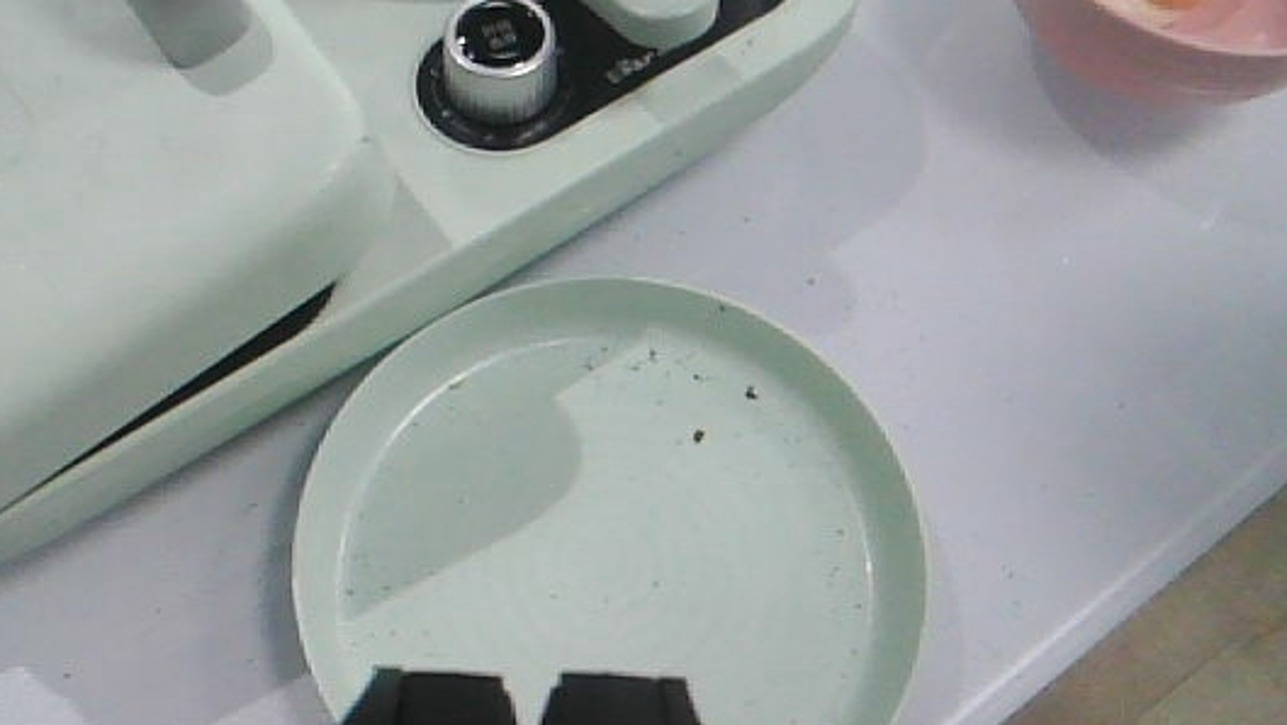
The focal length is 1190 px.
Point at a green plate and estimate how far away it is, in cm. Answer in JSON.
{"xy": [597, 475], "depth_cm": 37.3}
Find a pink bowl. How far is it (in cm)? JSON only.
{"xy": [1207, 66], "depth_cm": 37.9}
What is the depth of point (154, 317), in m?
0.287
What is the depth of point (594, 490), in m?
0.371
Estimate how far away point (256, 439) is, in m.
0.383
